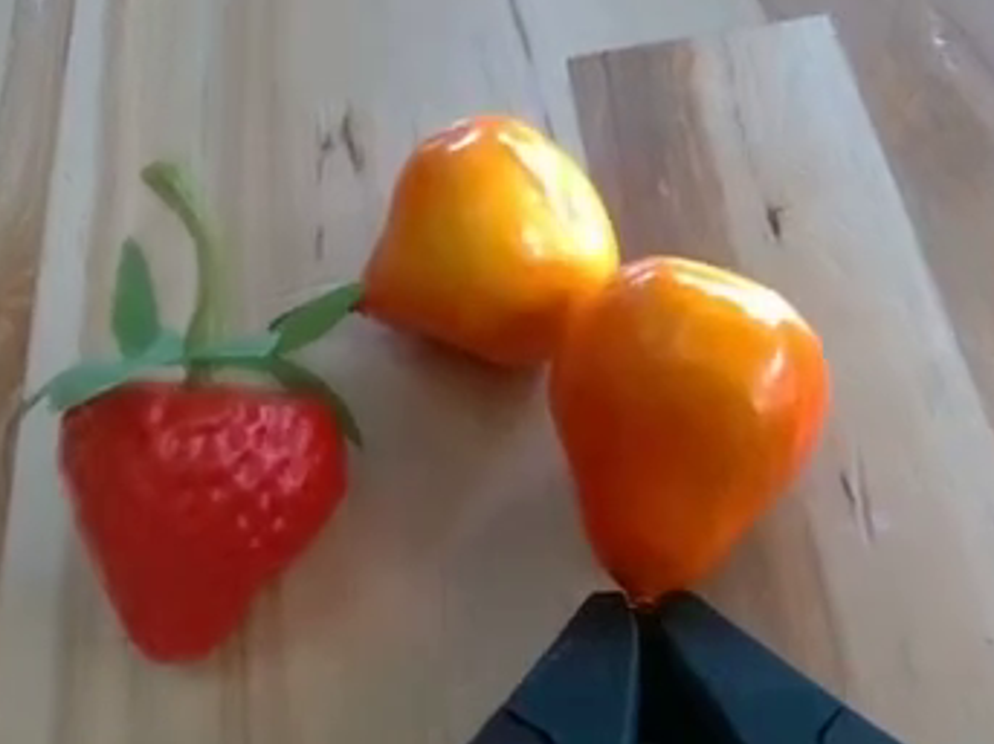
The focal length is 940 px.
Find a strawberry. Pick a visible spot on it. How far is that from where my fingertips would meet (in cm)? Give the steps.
Where the fingertips would meet: at (654, 621), depth: about 10.9 cm
Strawberry: at (201, 458), depth: about 9.7 cm
Forward = object depth - fingertip depth = 9.7 - 10.9 = -1.2 cm
Right of the fingertips: about -4.8 cm
Down from the fingertips: about -1.9 cm
Straight-line distance = sqrt(forward^2 + right^2 + down^2) = sqrt((-1.2)^2 + (-4.8)^2 + (-1.9)^2) = 5.3 cm
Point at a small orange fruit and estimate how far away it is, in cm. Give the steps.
Location: (691, 366)
Edge pixels: (580, 512), (779, 299)
Span in the image = sqrt((779 - 580)^2 + (512 - 299)^2) = 291 px
True span: about 3.1 cm
Depth = focal length * true span / span in the image = 940 * 3.1 / 291 = 10.0 cm
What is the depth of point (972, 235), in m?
0.131
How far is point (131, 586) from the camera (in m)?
0.103
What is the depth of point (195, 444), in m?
0.098
